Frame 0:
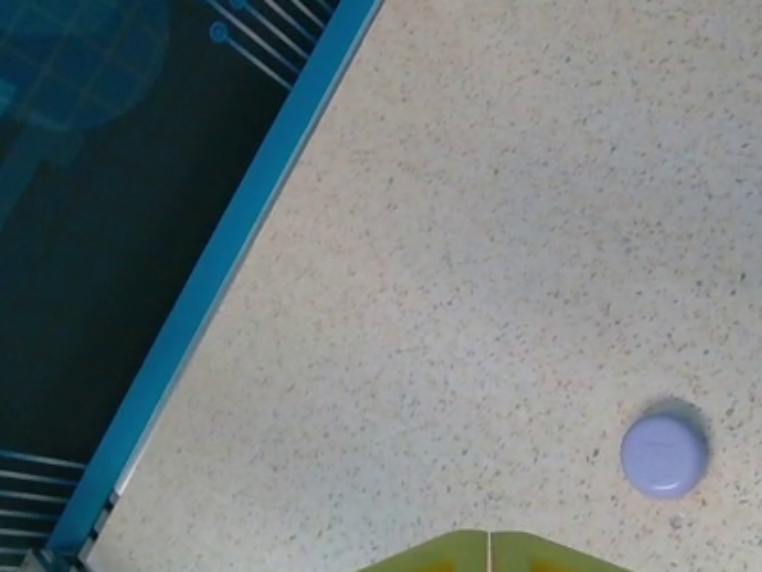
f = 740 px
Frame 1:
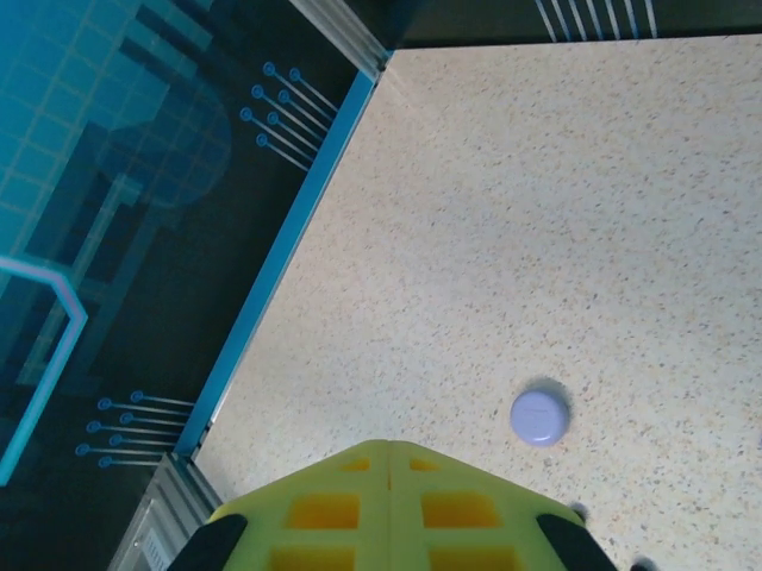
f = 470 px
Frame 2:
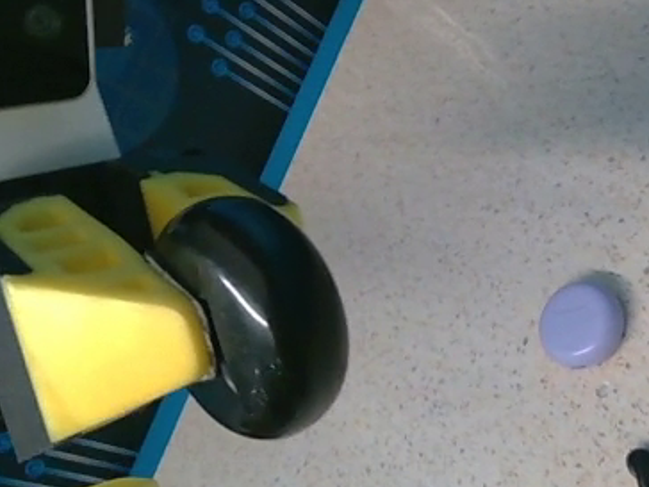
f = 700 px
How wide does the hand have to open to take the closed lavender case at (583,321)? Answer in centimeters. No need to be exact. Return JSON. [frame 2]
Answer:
{"result_cm": 5}
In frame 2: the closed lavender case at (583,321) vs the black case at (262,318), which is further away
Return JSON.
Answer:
{"result": "closed lavender case"}
